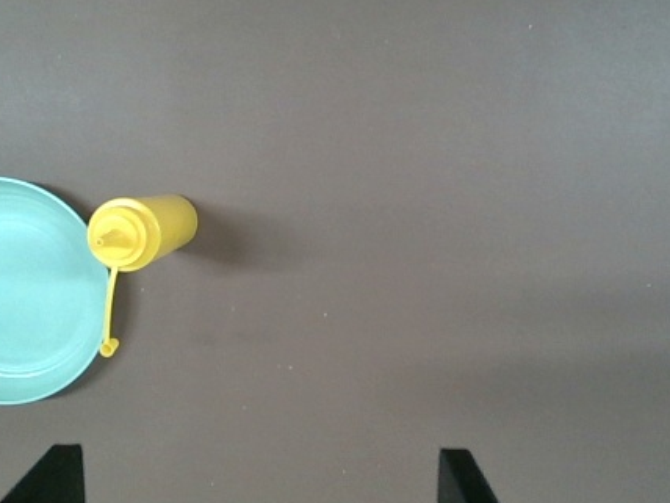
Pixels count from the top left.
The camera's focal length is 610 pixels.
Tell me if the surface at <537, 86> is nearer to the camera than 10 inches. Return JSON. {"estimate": false}
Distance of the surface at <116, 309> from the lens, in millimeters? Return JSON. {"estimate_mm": 532}
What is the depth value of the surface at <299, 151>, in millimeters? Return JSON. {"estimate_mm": 514}
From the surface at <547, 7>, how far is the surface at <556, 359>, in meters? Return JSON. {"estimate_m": 0.300}
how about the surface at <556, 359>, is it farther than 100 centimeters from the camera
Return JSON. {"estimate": false}
